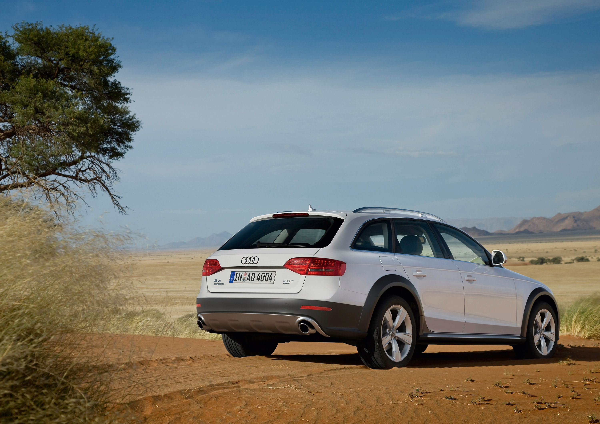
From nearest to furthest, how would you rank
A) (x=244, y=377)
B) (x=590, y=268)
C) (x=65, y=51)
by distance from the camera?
(x=244, y=377) → (x=65, y=51) → (x=590, y=268)

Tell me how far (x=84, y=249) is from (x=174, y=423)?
1.52 metres

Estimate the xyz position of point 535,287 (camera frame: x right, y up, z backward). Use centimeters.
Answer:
(354, -113, -916)

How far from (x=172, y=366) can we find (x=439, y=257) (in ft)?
11.9

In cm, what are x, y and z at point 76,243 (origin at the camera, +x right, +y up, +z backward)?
(-161, -23, -441)

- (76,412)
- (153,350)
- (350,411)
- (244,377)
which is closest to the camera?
(76,412)

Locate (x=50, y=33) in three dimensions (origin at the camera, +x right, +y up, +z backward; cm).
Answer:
(-921, 660, -2247)

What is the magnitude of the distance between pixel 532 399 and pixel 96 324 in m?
3.97

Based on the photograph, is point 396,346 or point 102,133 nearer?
point 396,346

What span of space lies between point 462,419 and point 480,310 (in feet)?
10.9

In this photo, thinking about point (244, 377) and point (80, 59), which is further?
point (80, 59)

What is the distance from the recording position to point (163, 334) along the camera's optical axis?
42.1 feet

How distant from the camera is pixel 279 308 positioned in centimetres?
649

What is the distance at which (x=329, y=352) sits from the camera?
987 centimetres

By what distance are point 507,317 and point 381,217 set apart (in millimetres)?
2605

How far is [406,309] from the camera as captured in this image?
7.10m

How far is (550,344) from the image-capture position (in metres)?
9.35

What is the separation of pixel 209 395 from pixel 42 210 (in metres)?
2.21

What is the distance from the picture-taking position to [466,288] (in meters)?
7.96

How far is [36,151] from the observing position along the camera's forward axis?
2136 centimetres

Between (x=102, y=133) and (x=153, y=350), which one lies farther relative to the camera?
(x=102, y=133)

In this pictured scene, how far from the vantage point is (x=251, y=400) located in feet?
17.5

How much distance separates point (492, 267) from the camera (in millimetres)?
8586
